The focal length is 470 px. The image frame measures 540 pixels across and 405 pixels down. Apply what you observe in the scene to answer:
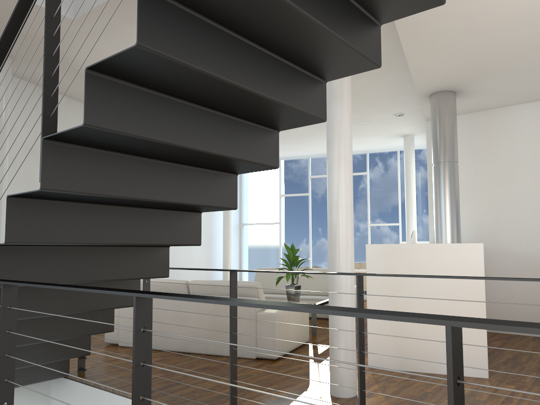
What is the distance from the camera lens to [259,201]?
8.46 metres

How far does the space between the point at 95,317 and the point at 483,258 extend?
2393 mm

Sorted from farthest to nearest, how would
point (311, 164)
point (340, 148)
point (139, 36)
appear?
point (311, 164) > point (340, 148) > point (139, 36)

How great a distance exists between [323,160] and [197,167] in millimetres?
6222

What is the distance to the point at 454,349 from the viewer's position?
0.62 m

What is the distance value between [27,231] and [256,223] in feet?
22.2

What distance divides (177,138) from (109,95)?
0.91ft

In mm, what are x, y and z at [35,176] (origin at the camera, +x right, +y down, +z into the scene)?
(-2241, -366, 4459)

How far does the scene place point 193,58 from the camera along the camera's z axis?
4.42 ft

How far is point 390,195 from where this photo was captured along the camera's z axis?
759cm

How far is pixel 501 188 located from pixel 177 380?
353cm

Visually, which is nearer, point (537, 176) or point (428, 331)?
point (428, 331)

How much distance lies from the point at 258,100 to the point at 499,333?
12.9 ft

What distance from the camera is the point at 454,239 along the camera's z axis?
13.2 feet

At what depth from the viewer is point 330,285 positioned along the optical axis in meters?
2.64

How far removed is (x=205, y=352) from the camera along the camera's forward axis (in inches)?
142

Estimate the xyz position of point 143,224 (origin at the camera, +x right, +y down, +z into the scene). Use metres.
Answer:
(-0.56, 0.04, 2.07)

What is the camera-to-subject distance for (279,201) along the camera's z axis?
8315 mm

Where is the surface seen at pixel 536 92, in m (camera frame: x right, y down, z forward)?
(2.38, -1.09, 4.17)

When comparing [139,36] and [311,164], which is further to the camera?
[311,164]

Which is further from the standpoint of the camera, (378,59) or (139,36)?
(378,59)

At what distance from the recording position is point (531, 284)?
437cm

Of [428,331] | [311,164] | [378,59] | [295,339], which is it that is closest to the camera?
[378,59]
